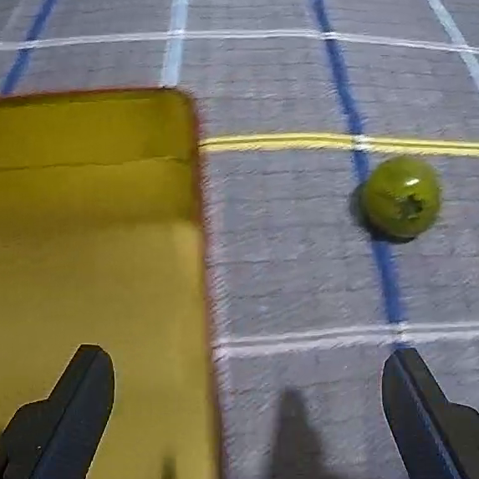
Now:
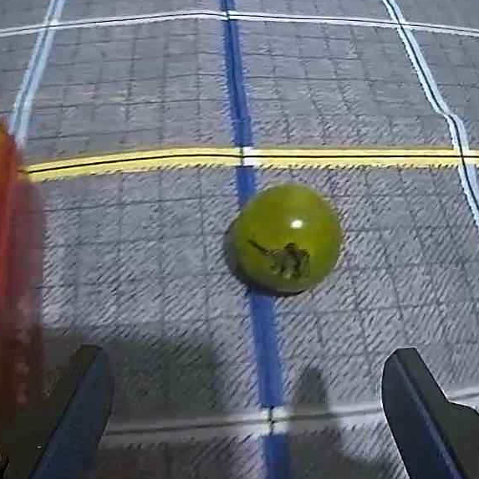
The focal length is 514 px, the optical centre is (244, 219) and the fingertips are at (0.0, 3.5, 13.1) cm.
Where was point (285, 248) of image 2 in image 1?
[408, 197]
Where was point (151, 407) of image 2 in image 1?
[303, 321]
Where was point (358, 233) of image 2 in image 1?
[447, 202]
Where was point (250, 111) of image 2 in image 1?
[357, 109]
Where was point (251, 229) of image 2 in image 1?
[379, 185]
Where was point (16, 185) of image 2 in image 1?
[197, 148]
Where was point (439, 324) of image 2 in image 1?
out of view
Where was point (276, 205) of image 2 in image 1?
[394, 169]
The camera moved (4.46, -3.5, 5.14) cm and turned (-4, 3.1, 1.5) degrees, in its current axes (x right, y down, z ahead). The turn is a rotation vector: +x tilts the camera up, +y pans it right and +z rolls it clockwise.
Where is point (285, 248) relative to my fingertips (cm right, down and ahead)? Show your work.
Match in image 1: (408, 197)
Lens distortion: small
With the camera's turn undone = (408, 197) rotated by (4, -3.1, -1.5) degrees = (378, 158)
Disparity in x = 378 - 285 = 93 px
Pixels from centre = 378 - 244 = 134 px
Depth = (focal length · move right - pixels from centre · move ahead) / disparity = (514 · 4.46 - 134 · 5.14) / 93 = (2292.44 - 688.76) / 93 = 1603.68 / 93 = 17.2 cm
Right of the camera = (x - centre x) · depth / focal length = (285 - 244) · 17.2 / 514 = 1.4 cm
Down from the camera = (y - centre y) · depth / focal length = (248 - 219) · 17.2 / 514 = 1.0 cm
From the fingertips = (right, down, depth) - fingertips = (1.4, 1.0, 17.2) - (0.0, 3.5, 13.1) = (1.4, -2.5, 4.1) cm
Between the fingers? no
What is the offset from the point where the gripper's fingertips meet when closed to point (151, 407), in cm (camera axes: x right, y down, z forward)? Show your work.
Match in image 1: (303, 321)
Lens distortion: noticeable, but triangulation still works here
With the camera's turn undone = (303, 321) rotated by (4, -3.1, -1.5) degrees = (277, 283)
Disparity in x = 277 - 151 = 126 px
Pixels from centre = 277 - 244 = 33 px
Depth = (focal length · move right - pixels from centre · move ahead) / disparity = (514 · 4.46 - 33 · 5.14) / 126 = (2292.44 - 169.62) / 126 = 2122.82 / 126 = 16.8 cm
Right of the camera ≈ -3.2 cm
Down from the camera ≈ 6.5 cm
From the fingertips = (right, down, depth) - fingertips = (-3.2, 6.5, 16.8) - (0.0, 3.5, 13.1) = (-3.2, 3.0, 3.7) cm
Between the fingers? no
